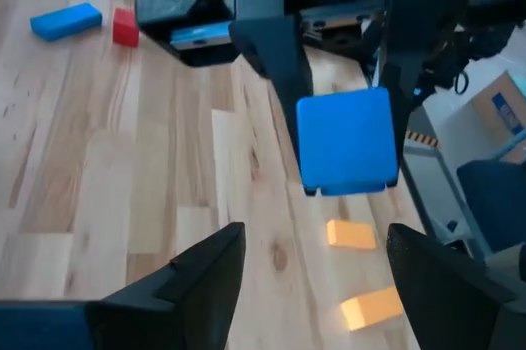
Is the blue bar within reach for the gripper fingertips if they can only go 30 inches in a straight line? Yes.
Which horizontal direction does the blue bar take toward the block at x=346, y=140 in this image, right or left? Right.
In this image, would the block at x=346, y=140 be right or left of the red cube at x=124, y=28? Right.
